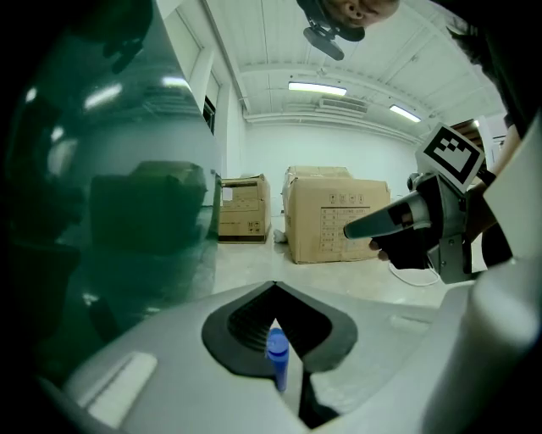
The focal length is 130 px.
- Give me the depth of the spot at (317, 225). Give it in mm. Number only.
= 598
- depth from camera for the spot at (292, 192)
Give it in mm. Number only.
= 614
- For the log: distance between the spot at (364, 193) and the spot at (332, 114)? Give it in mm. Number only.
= 3177
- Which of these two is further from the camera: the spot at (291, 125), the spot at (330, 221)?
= spot at (291, 125)
